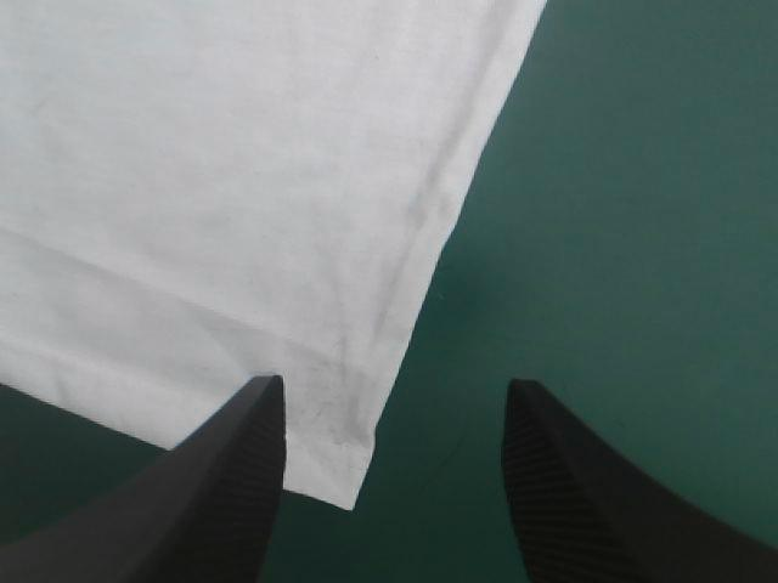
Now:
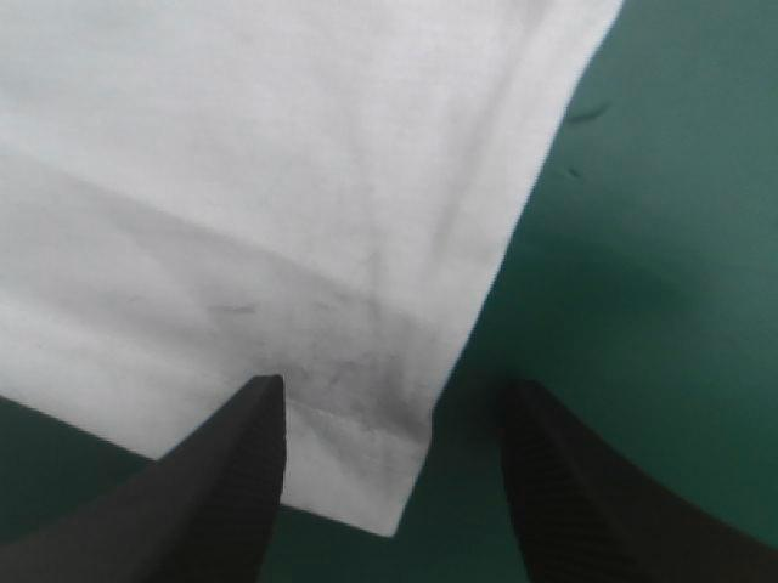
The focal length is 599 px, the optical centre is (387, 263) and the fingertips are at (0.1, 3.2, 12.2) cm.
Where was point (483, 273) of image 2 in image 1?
[400, 347]
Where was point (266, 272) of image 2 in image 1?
[284, 351]
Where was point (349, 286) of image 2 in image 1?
[329, 356]
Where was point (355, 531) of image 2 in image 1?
[330, 507]
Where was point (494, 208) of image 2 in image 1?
[405, 312]
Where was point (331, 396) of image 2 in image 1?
[317, 424]
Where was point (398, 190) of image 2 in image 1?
[356, 304]
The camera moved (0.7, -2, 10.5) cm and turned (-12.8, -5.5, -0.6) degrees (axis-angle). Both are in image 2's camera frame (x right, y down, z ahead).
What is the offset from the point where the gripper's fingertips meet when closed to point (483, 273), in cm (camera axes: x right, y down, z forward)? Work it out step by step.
Match in image 1: (400, 347)
Lens distortion: small
Without the rotation = (400, 347) rotated by (12.8, 5.5, 0.6) degrees = (458, 213)
Parallax in y = 213 - 273 = -60 px
Pixels from centre = 213 - 263 = -50 px
Depth = (focal length * move down - pixels from centre * move ahead) / parallax = (599 * (-2) - (-50) * 10.5) / (-60) = (-1198 - (-525)) / (-60) = -673 / (-60) = 11.2 cm
Right of the camera = (x - centre x) * depth / focal length = (483 - 387) * 11.2 / 599 = 1.8 cm
Down from the camera = (y - centre y) * depth / focal length = (273 - 263) * 11.2 / 599 = 0.2 cm
From the fingertips = (right, down, depth) - fingertips = (1.8, 0.2, 11.2) - (0.1, 3.2, 12.2) = (1.7, -3.0, -1.0) cm
Between the fingers? no
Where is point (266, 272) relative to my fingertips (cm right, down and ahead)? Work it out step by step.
Match in image 1: (284, 351)
Lens distortion: small
Without the rotation = (284, 351) rotated by (12.8, 5.5, 0.6) degrees = (343, 215)
Parallax in x = 343 - 266 = 77 px
Pixels from centre = 343 - 387 = -44 px
Depth = (focal length * move right - pixels from centre * move ahead) / parallax = (599 * 0.7 - (-44) * 10.5) / 77 = (419.3 - (-462)) / 77 = 881.3 / 77 = 11.4 cm
Right of the camera = (x - centre x) * depth / focal length = (266 - 387) * 11.4 / 599 = -2.3 cm
Down from the camera = (y - centre y) * depth / focal length = (272 - 263) * 11.4 / 599 = 0.2 cm
From the fingertips = (right, down, depth) - fingertips = (-2.3, 0.2, 11.4) - (0.1, 3.2, 12.2) = (-2.4, -3.0, -0.8) cm
Between the fingers? no
